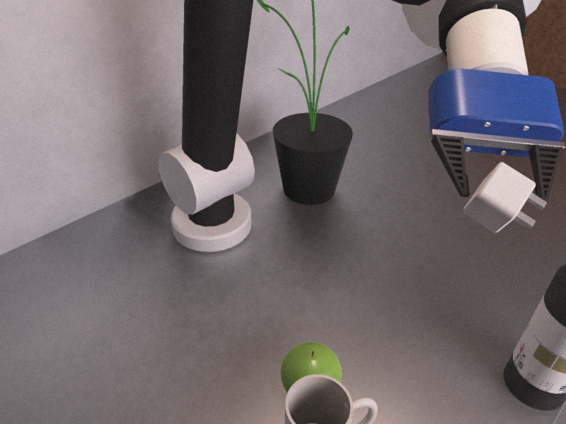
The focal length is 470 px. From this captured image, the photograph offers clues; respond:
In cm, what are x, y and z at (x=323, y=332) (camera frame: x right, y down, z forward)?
(5.9, 17.4, 67.7)

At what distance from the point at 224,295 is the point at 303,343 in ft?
0.610

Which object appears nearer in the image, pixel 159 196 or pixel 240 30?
pixel 240 30

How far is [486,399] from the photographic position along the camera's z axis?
59.9 cm

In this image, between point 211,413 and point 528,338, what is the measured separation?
1.296ft

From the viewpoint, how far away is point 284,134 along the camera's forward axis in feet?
2.813

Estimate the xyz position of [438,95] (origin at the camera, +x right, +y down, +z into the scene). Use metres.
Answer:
(0.142, -0.107, 0.427)

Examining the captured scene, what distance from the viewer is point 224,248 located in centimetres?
80.3

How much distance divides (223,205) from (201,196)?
0.073 m

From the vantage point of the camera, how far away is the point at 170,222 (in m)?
0.866

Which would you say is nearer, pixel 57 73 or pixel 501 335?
pixel 501 335

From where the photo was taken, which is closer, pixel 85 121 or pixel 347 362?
pixel 347 362

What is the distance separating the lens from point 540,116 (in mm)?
405

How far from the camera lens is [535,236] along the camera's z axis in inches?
33.46

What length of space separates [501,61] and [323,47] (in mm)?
775

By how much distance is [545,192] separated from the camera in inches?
15.94

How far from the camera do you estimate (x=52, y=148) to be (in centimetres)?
77.0
